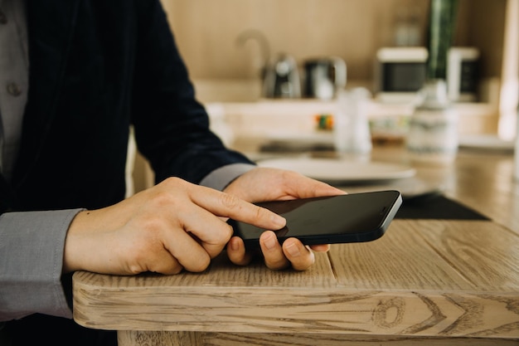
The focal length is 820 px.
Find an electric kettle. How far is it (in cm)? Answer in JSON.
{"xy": [282, 79], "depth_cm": 363.3}
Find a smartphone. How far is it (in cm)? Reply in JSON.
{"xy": [329, 218], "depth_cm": 77.9}
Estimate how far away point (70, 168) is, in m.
1.138
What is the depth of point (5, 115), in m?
1.041
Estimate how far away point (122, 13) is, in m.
1.163
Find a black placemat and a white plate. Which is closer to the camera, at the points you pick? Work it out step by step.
Black placemat: pixel (436, 209), depth ≈ 100.0 cm
White plate: pixel (341, 169), depth ≈ 118.5 cm
Comparison: 100.0 < 118.5
Answer: black placemat
